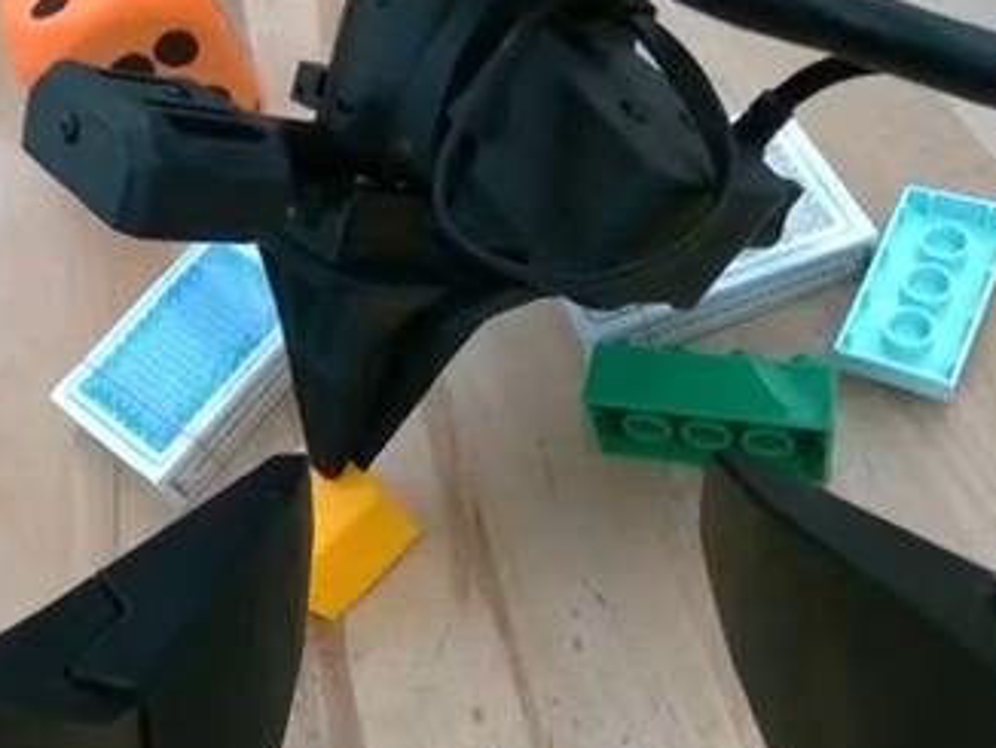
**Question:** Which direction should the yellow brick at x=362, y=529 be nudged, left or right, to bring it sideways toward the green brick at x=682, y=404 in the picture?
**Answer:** right

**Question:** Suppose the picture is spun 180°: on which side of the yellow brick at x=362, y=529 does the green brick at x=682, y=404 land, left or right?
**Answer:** left

